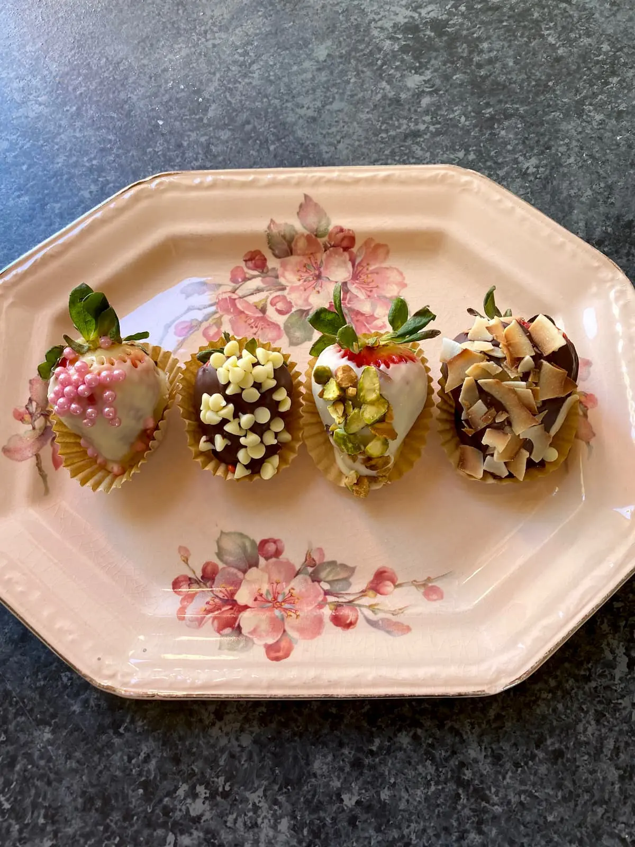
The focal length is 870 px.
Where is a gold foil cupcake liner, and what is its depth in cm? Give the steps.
Position in the image: (326, 445)
Edge pixels: (304, 437), (427, 430)
Apparent size = sqrt((427 - 304)**2 + (437 - 430)**2) = 123 px
True size ~ 4.4 cm
Depth = focal length * true size / apparent size = 870 * 4.4 / 123 = 31.1 cm
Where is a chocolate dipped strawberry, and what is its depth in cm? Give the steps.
Position in the image: (368, 392)
Edge pixels: (355, 494), (393, 300)
Apparent size = sqrt((393 - 355)**2 + (494 - 300)**2) = 198 px
True size ~ 6.5 cm
Depth = focal length * true size / apparent size = 870 * 6.5 / 198 = 28.6 cm
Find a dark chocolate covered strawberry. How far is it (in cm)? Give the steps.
Position in the image: (510, 393)
Edge pixels: (493, 288), (511, 478)
Apparent size = sqrt((511 - 493)**2 + (478 - 288)**2) = 191 px
True size ~ 6.4 cm
Depth = focal length * true size / apparent size = 870 * 6.4 / 191 = 29.2 cm
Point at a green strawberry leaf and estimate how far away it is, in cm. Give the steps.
Position in the image: (80, 310)
Edge pixels: (78, 286), (84, 337)
Apparent size = sqrt((84 - 78)**2 + (337 - 286)**2) = 51 px
True size ~ 1.8 cm
Depth = focal length * true size / apparent size = 870 * 1.8 / 51 = 30.7 cm
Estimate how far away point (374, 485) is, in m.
0.306
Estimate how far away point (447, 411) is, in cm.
31.4
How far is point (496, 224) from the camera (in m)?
0.330
